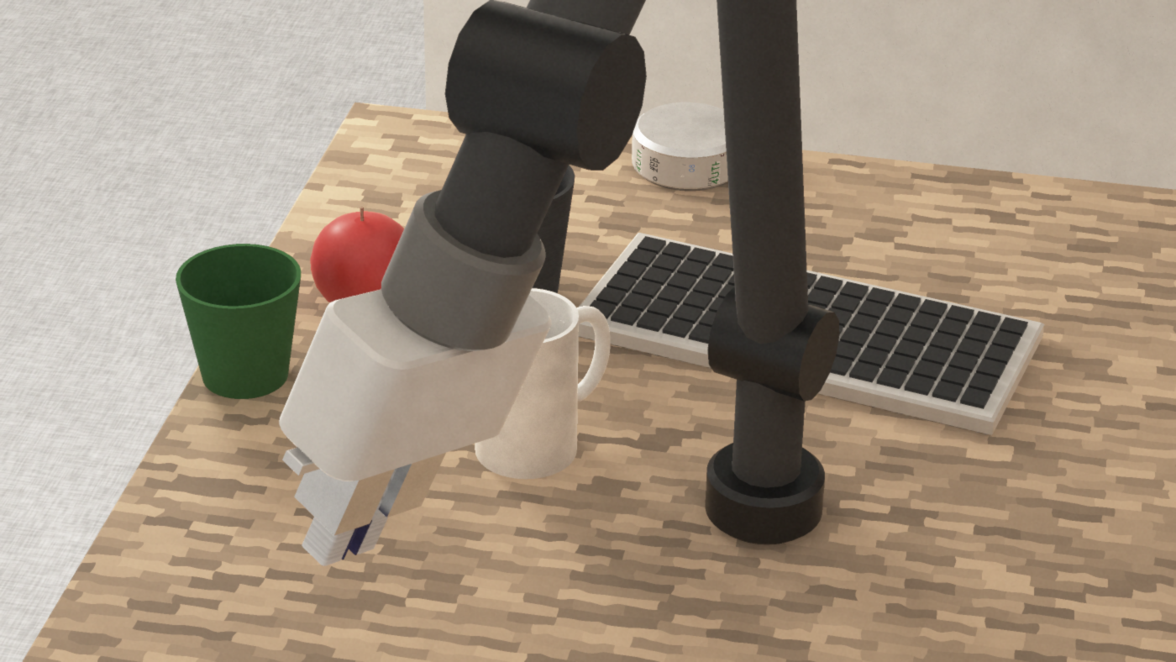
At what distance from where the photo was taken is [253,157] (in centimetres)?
356.4

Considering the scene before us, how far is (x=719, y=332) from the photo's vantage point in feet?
5.10

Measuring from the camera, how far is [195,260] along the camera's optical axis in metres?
1.74

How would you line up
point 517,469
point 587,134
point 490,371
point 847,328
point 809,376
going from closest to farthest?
1. point 587,134
2. point 490,371
3. point 809,376
4. point 517,469
5. point 847,328

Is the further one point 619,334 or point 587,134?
point 619,334

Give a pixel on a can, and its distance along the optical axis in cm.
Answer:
[681, 146], 196.5 cm

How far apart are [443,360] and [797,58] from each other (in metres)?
0.42

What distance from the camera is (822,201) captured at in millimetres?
1969

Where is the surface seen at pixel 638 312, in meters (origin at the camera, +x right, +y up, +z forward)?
(0.035, 0.013, 1.802)

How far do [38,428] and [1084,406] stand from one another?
62.80 inches

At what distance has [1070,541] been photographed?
5.307 ft

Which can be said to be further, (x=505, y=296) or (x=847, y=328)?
(x=847, y=328)

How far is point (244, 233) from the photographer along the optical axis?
11.134ft

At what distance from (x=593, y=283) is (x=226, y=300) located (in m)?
0.27

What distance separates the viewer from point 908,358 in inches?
69.21

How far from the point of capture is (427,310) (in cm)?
107.0

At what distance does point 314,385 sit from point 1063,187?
1037 millimetres

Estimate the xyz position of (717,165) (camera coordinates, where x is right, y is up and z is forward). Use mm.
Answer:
(97, 124, 1969)
